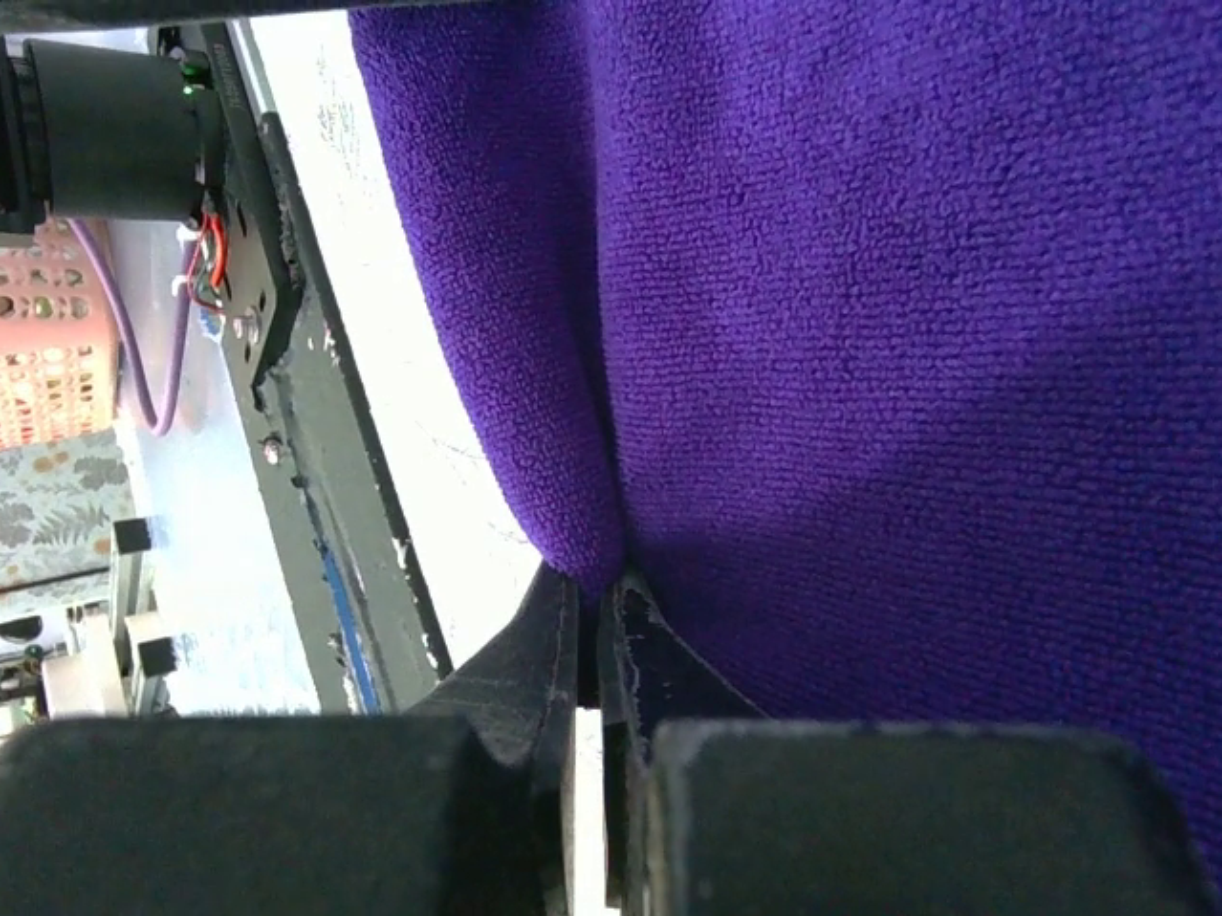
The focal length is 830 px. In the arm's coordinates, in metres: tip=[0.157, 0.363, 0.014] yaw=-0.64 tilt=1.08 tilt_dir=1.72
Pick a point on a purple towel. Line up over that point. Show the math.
Purple towel: pixel (915, 278)
Spot straight below the gripper: (593, 565)
Error right in the picture: about 0.062 m
Error up in the picture: about 0.050 m
Picture right, in the arm's axes = (cos(yaw), sin(yaw)) = (cos(-0.64), sin(-0.64)) = (0.802, -0.597)
Picture up, in the arm's axes = (-sin(yaw), cos(yaw)) = (0.597, 0.802)
Move = error right * picture right + error up * picture up = 0.062 * (0.802, -0.597) + 0.050 * (0.597, 0.802) = (0.080, 0.003) m
Target = tip + move = (0.157, 0.363) + (0.080, 0.003) = (0.237, 0.366) m
Length of the move = sqrt(0.080^2 + 0.003^2) = 0.080 m
Lined up before moving (within 0.02 m)? 0.080 >= 0.02, so no
